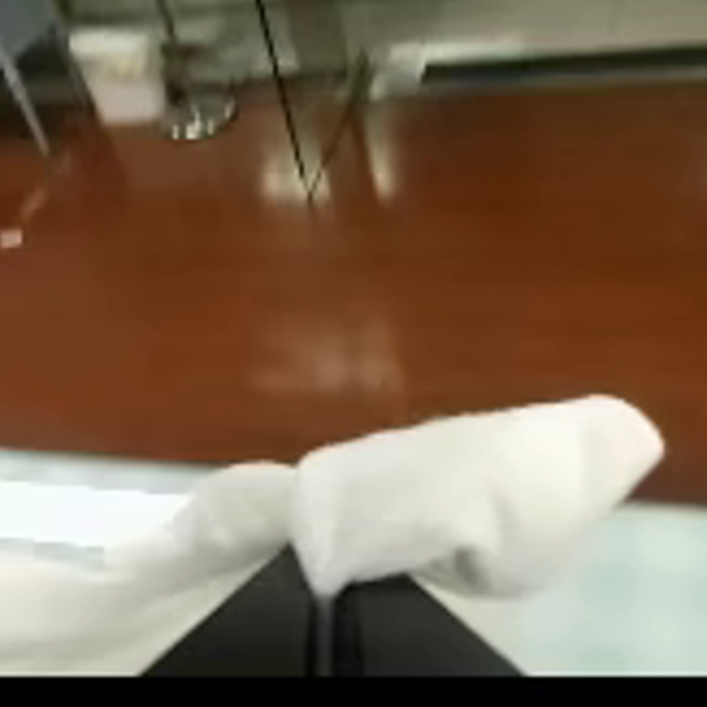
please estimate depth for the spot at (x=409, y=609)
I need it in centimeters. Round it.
Somewhere near 15 centimeters.

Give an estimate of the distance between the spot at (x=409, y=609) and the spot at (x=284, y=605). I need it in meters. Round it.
About 0.02 meters apart.

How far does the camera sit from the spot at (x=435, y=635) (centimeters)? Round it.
The camera is 14 centimeters from the spot at (x=435, y=635).

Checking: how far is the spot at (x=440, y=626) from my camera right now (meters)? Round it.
I'd say 0.15 meters.

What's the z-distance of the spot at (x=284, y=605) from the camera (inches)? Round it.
6 inches or so.

